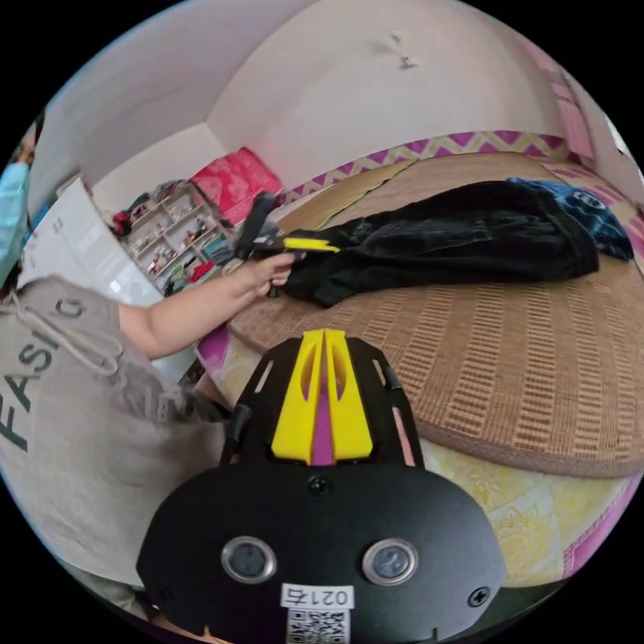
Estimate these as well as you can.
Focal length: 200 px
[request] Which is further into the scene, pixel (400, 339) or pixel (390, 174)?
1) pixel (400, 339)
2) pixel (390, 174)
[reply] 2)
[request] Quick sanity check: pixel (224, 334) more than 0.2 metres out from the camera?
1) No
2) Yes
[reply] 2)
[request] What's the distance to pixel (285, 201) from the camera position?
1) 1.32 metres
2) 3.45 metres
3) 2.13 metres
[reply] 2)
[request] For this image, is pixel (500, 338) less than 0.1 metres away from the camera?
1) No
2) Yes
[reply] 1)
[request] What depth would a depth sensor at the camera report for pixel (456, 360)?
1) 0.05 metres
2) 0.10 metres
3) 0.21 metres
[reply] 3)
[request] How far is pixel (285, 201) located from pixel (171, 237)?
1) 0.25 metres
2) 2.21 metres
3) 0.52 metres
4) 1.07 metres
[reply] 2)
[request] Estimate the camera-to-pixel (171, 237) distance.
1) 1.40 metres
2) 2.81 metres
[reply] 2)
